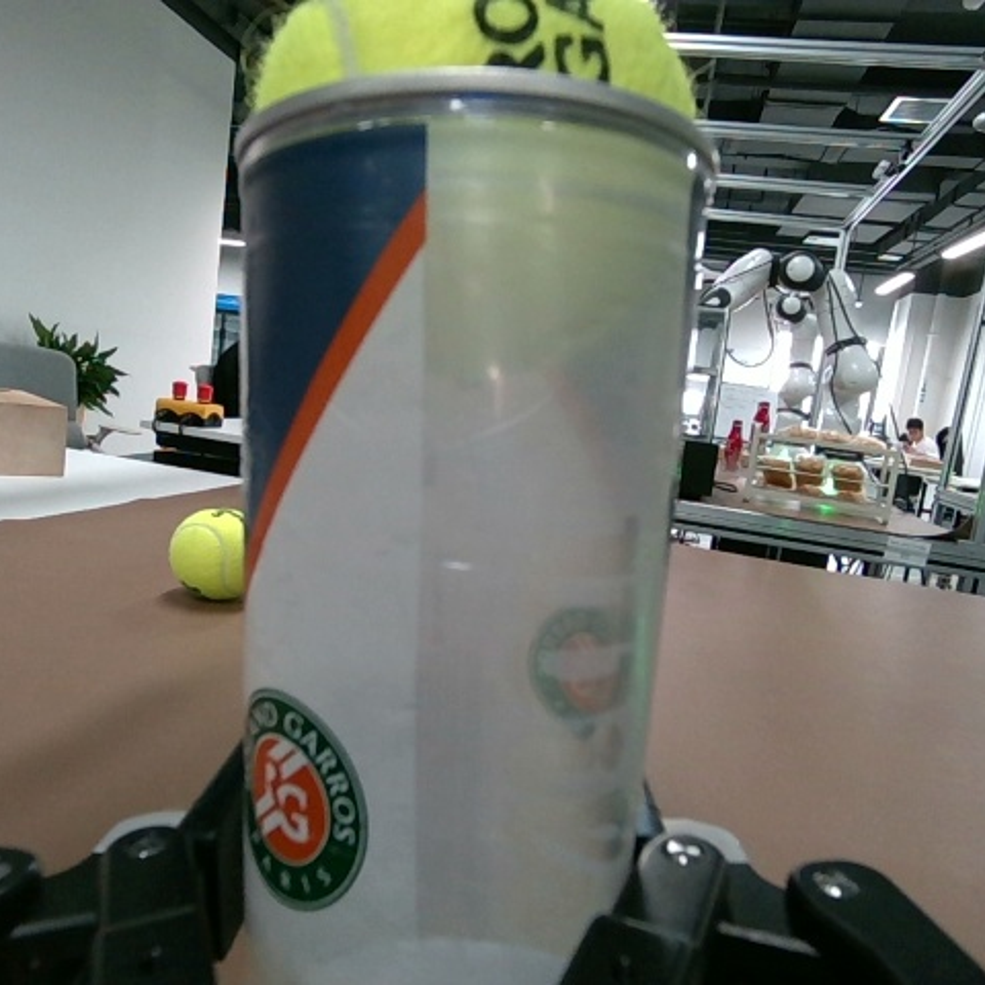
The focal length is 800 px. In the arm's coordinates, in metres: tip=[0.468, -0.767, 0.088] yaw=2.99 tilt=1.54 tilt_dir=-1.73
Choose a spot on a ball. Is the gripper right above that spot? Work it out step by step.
Ball: at (468, 46)
Spot straight below the gripper: below the picture
Gap right in the picture: about -0.006 m
Gap up in the picture: about -0.064 m (measured in the arm's xy plane; from this camera angle, the point appears above the landing spot)
Picture right, in the arm's axes = (cos(yaw), sin(yaw)) = (cos(2.99), sin(2.99)) = (-0.989, 0.151)
Picture up, in the arm's axes = (-sin(yaw), cos(yaw)) = (-0.151, -0.989)
Move = gap right * picture right + gap up * picture up = -0.006 * (-0.989, 0.151) + (-0.064) * (-0.151, -0.989) = (0.016, 0.062) m
New position = tip + move = (0.468, -0.767) + (0.016, 0.062) = (0.484, -0.705) m
Distance to move = sqrt(0.016^2 + 0.062^2) = 0.064 m
Lined up (within 0.02 m)? 0.064 >= 0.02, so no
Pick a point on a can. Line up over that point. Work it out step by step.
Can: at (460, 536)
Spot straight below the gripper: below the picture
Gap right in the picture: about -0.001 m
Gap up in the picture: about -0.061 m (measured in the arm's xy plane; from this camera angle, the point appears above the landing spot)
Picture right, in the arm's axes = (cos(yaw), sin(yaw)) = (cos(2.99), sin(2.99)) = (-0.989, 0.151)
Picture up, in the arm's axes = (-sin(yaw), cos(yaw)) = (-0.151, -0.989)
Move = gap right * picture right + gap up * picture up = -0.001 * (-0.989, 0.151) + (-0.061) * (-0.151, -0.989) = (0.010, 0.060) m
New position = tip + move = (0.468, -0.767) + (0.010, 0.060) = (0.478, -0.707) m
Distance to move = sqrt(0.010^2 + 0.060^2) = 0.061 m
Lined up already (within 0.02 m)? 0.061 >= 0.02, so no
